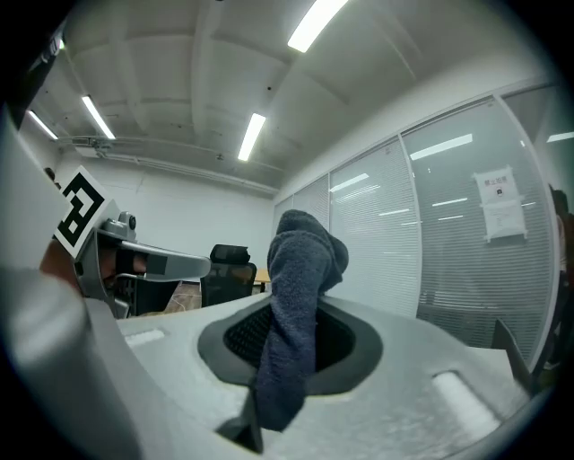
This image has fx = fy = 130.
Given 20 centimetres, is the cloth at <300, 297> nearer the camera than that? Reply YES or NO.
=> YES
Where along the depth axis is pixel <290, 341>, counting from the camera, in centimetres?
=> about 6.3 centimetres
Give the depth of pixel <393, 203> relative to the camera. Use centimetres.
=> about 112.8 centimetres
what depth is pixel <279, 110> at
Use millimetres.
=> about 2201 millimetres
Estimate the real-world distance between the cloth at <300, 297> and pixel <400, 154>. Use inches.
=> about 67.3 inches
